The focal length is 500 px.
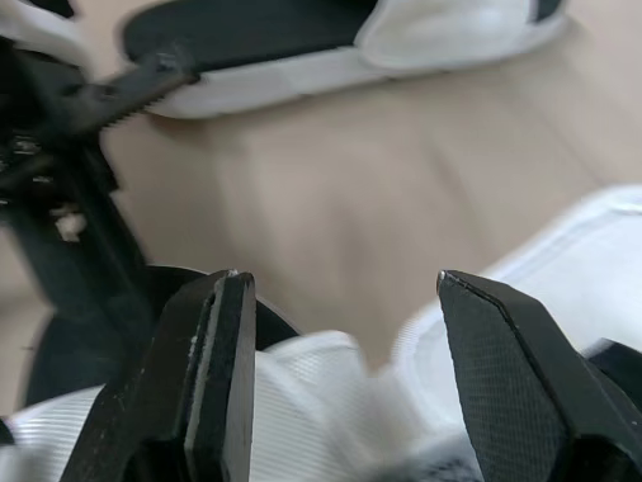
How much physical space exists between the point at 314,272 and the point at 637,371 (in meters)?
0.13

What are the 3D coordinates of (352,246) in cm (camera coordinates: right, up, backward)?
(1.3, -0.3, -22.0)

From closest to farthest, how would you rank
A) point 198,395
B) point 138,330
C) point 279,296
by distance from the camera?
1. point 198,395
2. point 138,330
3. point 279,296

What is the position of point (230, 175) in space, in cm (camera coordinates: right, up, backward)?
(-4.4, 3.1, -23.3)

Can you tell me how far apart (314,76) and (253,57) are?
0.03 m

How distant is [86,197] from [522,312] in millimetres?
125

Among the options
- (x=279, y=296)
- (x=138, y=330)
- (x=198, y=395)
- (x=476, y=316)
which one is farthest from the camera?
(x=279, y=296)

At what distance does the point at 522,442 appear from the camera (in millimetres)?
69

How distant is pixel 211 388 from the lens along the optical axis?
0.06 meters

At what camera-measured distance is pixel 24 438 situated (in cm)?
11.8

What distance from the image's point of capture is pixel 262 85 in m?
0.24

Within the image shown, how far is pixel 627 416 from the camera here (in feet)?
0.20

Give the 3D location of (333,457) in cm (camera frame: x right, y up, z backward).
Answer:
(0.2, -4.8, -11.0)

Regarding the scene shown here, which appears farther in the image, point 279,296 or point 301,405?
point 279,296

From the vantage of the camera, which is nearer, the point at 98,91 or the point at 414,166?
the point at 98,91

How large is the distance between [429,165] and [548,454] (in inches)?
7.95

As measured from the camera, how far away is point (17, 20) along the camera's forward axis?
0.431 ft

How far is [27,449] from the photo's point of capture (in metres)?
0.12

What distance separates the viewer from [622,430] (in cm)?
6.0

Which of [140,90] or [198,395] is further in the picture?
[140,90]

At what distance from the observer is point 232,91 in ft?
0.77

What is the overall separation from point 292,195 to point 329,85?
0.219 ft

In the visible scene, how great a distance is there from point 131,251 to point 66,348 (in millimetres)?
35
